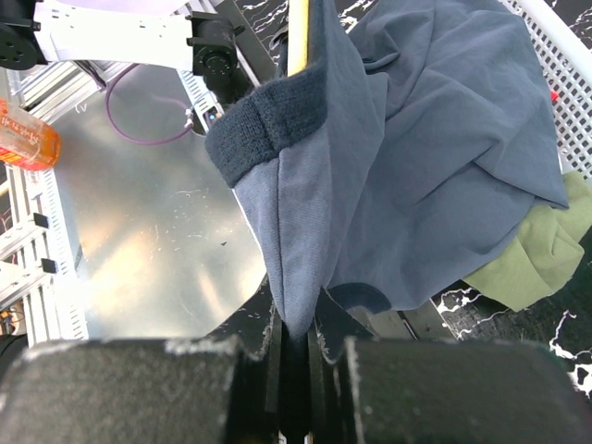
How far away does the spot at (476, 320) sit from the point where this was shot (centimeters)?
43.2 cm
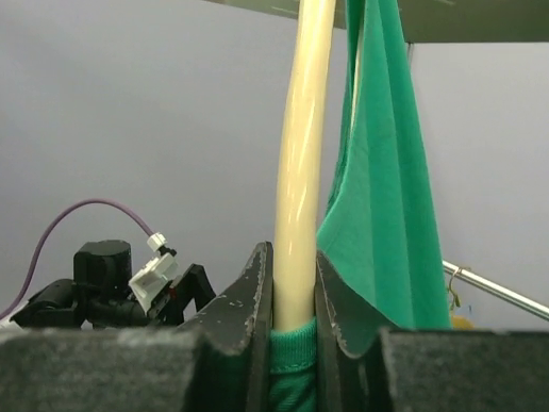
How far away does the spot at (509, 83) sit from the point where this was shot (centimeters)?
85.5 cm
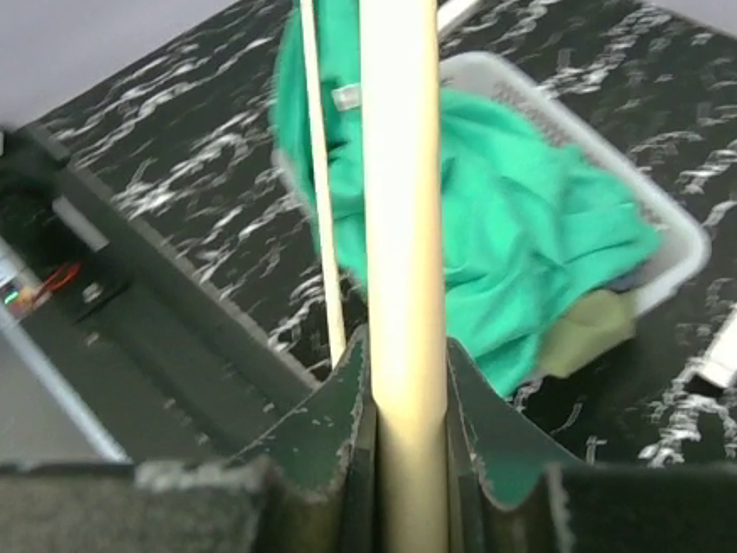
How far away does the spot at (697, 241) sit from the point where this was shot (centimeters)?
52.3 cm
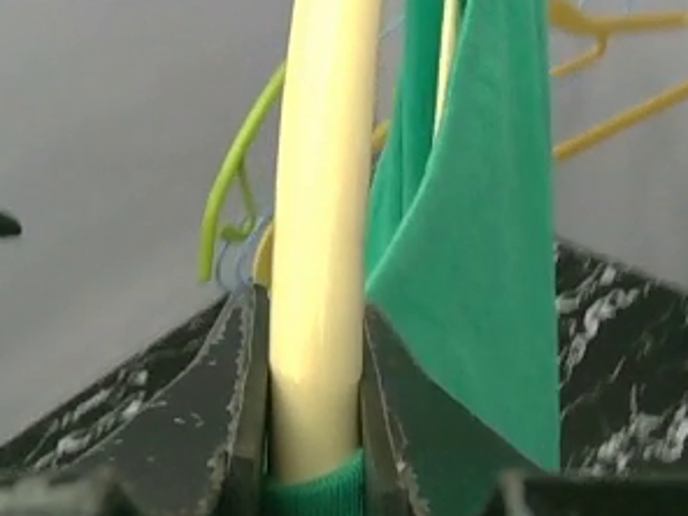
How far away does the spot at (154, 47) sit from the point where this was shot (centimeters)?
100.7 cm
